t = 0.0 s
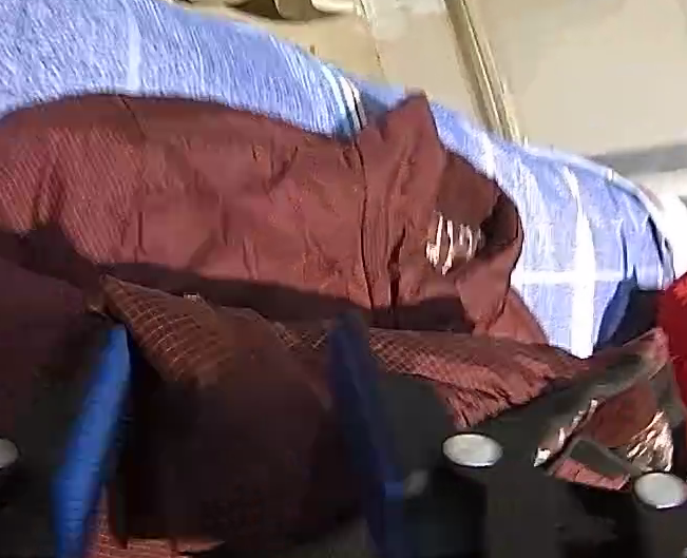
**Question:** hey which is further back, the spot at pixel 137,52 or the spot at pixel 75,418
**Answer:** The spot at pixel 137,52 is deeper.

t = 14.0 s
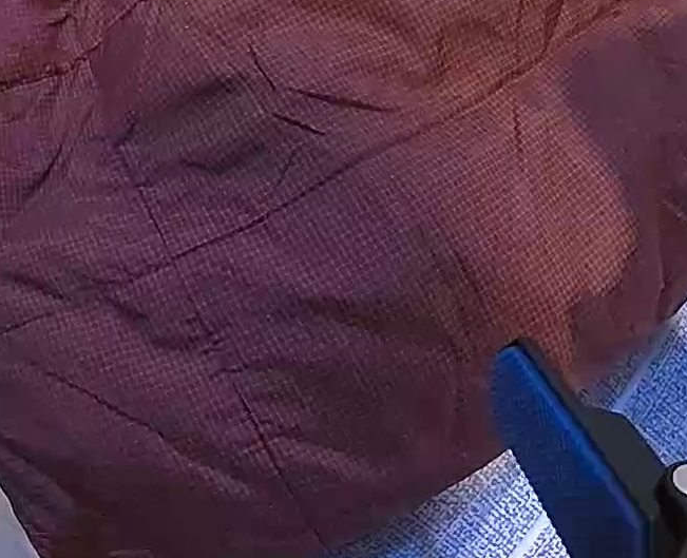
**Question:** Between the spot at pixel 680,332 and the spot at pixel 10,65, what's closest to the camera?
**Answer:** Closer: the spot at pixel 10,65

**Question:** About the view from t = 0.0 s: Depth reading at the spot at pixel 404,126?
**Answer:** 36.9 centimetres from the camera.

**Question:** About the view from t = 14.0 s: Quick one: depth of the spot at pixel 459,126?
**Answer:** Maybe 19.2 centimetres.

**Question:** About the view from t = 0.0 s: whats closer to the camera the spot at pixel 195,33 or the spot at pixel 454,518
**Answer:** The spot at pixel 454,518 is closest.

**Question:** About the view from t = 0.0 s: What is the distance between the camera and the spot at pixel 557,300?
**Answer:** Approximately 60.2 centimetres.

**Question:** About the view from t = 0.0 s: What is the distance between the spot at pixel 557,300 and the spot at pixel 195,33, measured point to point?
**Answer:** About 43.9 centimetres, straight-line.

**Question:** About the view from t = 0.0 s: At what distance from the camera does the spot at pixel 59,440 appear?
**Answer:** 8.9 centimetres or so.

